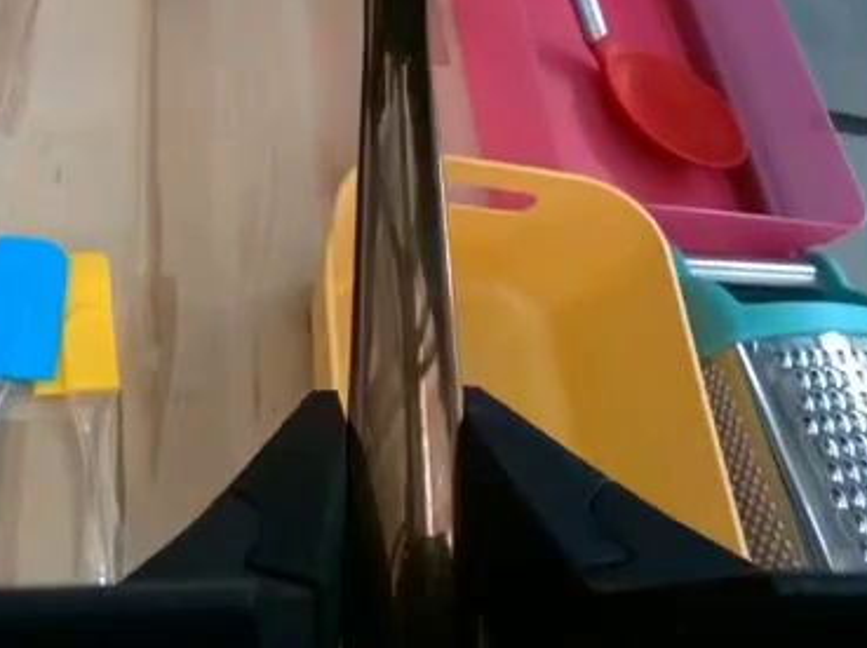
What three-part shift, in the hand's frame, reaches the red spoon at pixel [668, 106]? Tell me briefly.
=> Move the gripper 18.5 centimetres right, 0.4 centimetres up and 36.8 centimetres forward.
